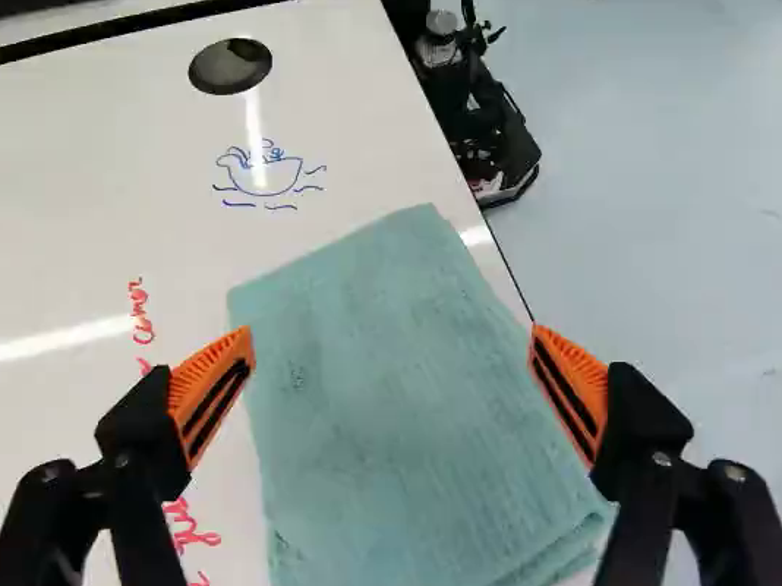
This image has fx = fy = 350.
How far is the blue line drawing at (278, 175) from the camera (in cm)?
32.5
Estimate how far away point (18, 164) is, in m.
0.328
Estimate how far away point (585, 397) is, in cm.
12.8
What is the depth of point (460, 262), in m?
0.262
